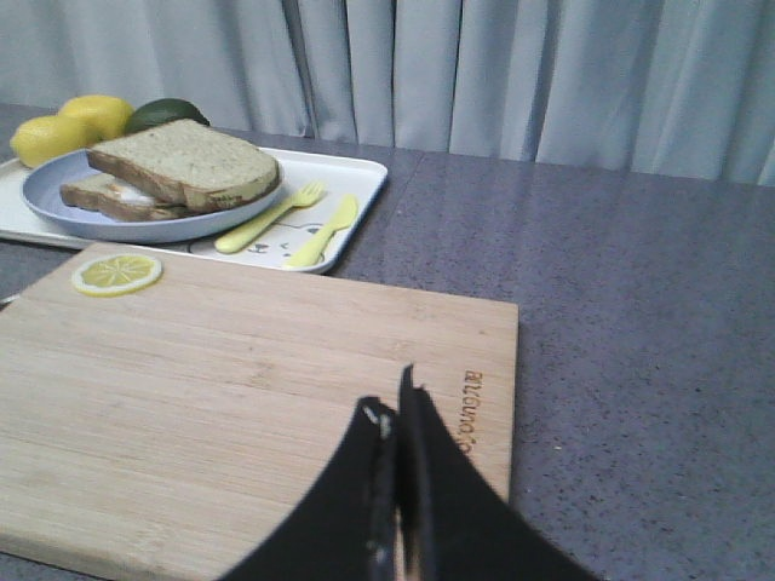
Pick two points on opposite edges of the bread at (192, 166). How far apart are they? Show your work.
Real size ≈ 14.3 cm
Edge pixels: (118, 138), (266, 194)
Apparent size = √((266 − 118)² + (194 − 138)²) = 158 px
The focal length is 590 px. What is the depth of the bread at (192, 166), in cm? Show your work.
Distance from the camera = focal length × real size / apparent size = 590 × 14.3 / 158 = 53.4 cm
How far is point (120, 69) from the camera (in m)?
0.80
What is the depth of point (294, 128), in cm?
78.5
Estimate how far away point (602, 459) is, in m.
0.32
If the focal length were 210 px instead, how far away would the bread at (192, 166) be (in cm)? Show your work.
Distance from the camera = focal length × real size / apparent size = 210 × 14.3 / 158 = 19.0 cm
